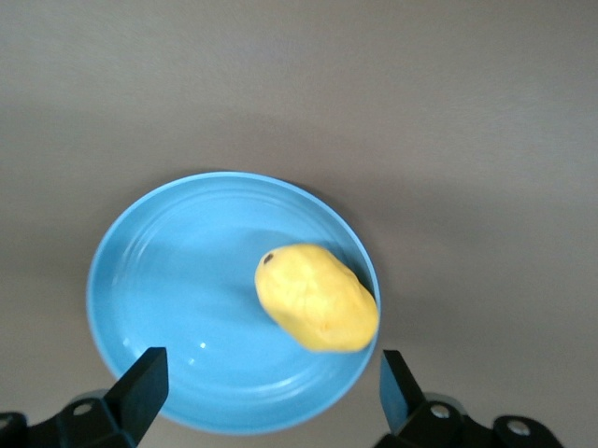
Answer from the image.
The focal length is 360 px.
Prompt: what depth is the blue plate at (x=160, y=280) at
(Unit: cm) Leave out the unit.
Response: 25.7

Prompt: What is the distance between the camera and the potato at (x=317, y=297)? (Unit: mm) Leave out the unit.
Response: 211

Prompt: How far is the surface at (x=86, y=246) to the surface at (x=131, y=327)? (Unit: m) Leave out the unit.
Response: 0.066

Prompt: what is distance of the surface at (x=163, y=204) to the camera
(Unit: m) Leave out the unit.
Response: 0.236

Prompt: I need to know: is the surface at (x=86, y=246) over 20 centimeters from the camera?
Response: yes

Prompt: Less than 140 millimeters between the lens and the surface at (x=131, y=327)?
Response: no

